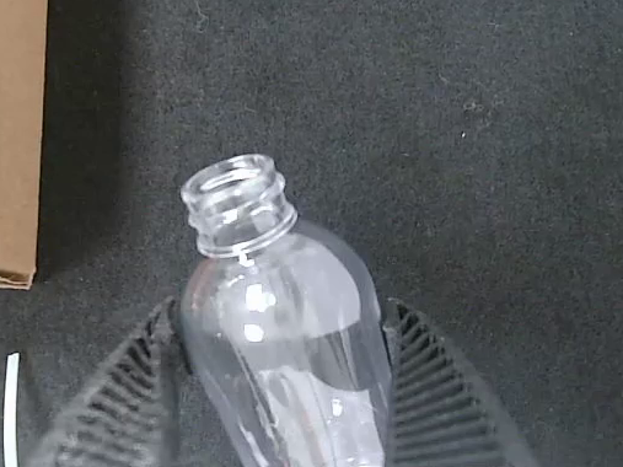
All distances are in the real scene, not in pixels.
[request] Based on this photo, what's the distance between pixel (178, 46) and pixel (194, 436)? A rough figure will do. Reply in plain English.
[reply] Measured in 3D, the distance from pixel (178, 46) to pixel (194, 436) is 5 in.
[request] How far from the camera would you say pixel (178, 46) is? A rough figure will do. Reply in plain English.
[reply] Judging by eye, pixel (178, 46) is 8 in from the camera.
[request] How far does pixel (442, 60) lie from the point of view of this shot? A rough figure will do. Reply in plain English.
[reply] The estimated depth of pixel (442, 60) from the camera is 8 in.
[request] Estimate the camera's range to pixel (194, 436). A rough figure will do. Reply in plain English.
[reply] The distance from the camera to pixel (194, 436) is 7 in.
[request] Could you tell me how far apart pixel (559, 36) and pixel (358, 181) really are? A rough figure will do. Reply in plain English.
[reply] The distance separating pixel (559, 36) and pixel (358, 181) is roughly 3 in.
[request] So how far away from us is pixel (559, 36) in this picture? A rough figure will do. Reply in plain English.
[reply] The camera sees pixel (559, 36) at a depth of 8 in.
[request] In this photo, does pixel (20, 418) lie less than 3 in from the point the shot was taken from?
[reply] Nope
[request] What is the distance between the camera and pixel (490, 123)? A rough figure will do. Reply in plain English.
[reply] The camera sees pixel (490, 123) at a depth of 8 in.
